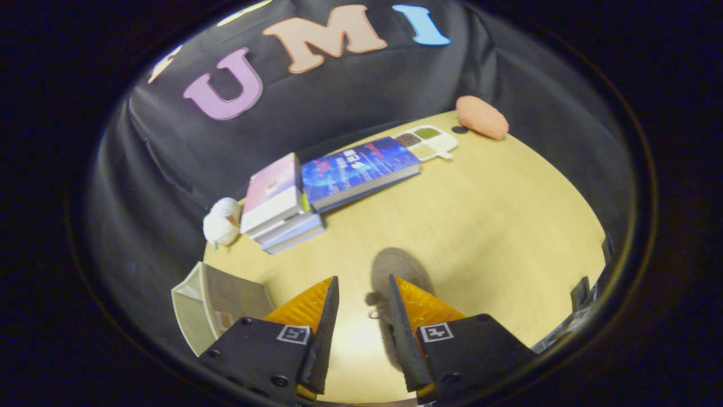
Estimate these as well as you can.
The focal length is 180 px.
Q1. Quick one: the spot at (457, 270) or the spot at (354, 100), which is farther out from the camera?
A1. spot at (354, 100)

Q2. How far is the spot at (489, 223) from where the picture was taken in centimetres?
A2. 32.1

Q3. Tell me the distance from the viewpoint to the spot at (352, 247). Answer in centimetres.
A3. 37.6

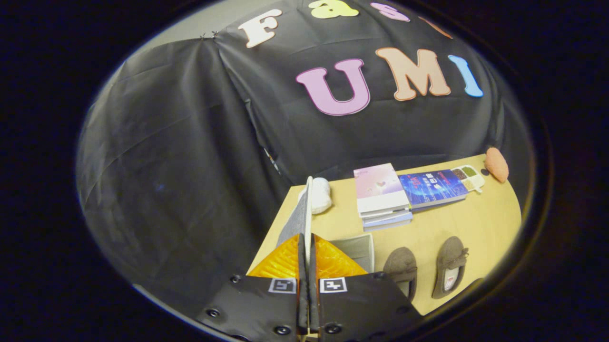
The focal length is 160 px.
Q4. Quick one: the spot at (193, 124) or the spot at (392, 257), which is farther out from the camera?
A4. spot at (193, 124)

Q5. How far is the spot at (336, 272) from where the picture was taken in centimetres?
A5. 7.8

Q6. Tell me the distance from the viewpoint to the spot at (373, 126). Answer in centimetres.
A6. 71.3

